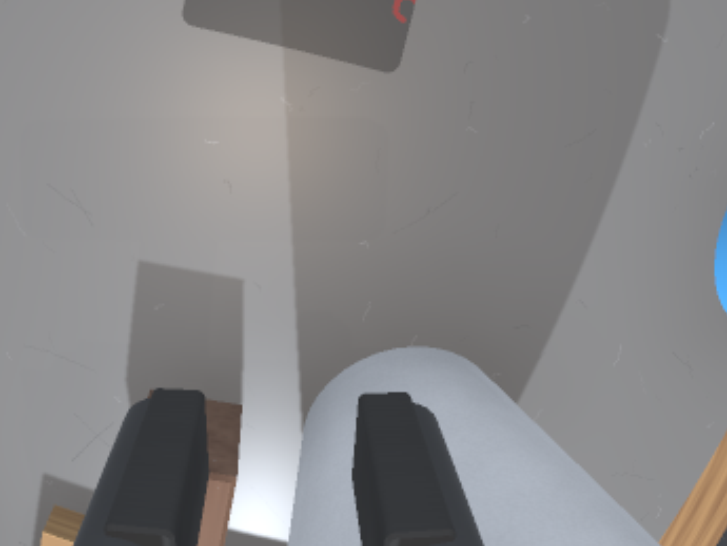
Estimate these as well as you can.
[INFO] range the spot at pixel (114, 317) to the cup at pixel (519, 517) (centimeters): 11
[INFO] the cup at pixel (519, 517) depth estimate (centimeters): 9
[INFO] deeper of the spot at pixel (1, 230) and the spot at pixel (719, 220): spot at pixel (719, 220)
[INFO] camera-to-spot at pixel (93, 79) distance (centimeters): 14
